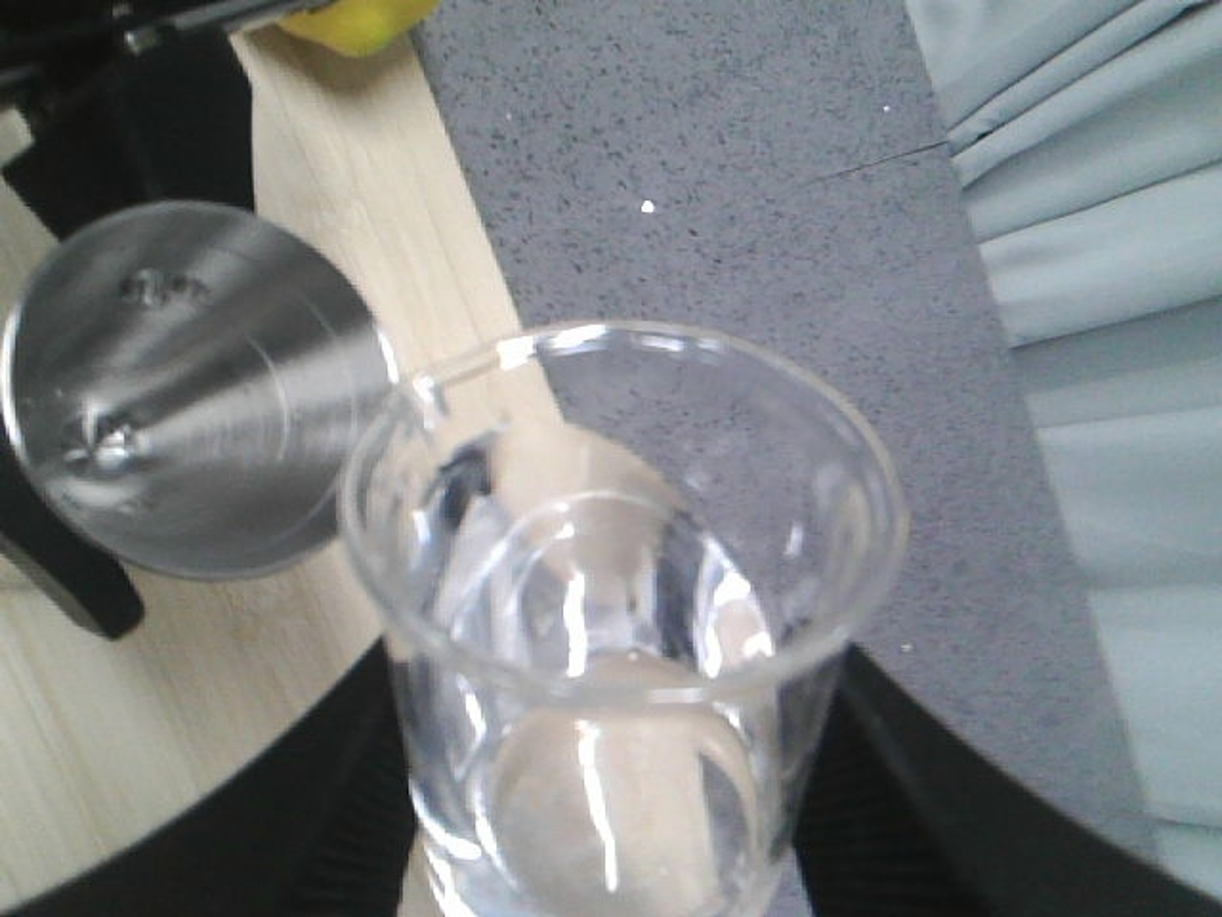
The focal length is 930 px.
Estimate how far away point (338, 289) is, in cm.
12.8
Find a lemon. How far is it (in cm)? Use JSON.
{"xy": [358, 39], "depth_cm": 24.0}
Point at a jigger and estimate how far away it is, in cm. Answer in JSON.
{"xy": [197, 367], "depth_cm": 13.0}
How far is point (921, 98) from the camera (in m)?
0.494
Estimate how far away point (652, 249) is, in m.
0.362
